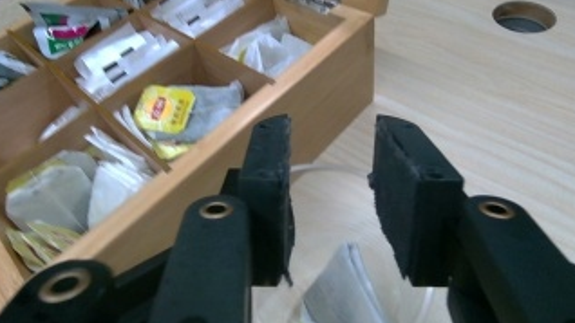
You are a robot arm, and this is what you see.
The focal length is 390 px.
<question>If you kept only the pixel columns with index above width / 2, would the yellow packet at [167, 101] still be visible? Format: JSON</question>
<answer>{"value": "no"}</answer>
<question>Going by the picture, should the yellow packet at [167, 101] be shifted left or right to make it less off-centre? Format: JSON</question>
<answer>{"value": "right"}</answer>
